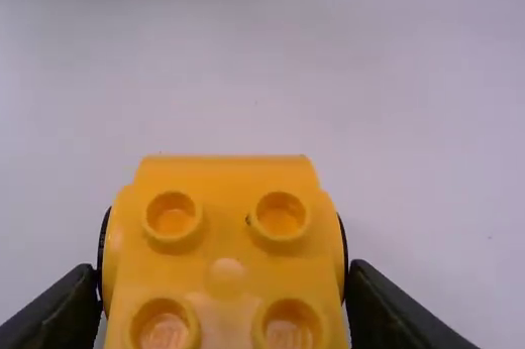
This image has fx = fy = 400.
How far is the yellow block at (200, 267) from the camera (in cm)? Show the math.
Actual size ≈ 5.3 cm
Edges: (103, 267), (344, 267)
Size in pixels = 344 - 103 = 241 px
Depth = focal length · actual size / size in pixels = 400 · 5.3 / 241 = 8.8 cm
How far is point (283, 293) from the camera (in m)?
0.076
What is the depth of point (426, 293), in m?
0.115
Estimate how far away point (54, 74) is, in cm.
17.7
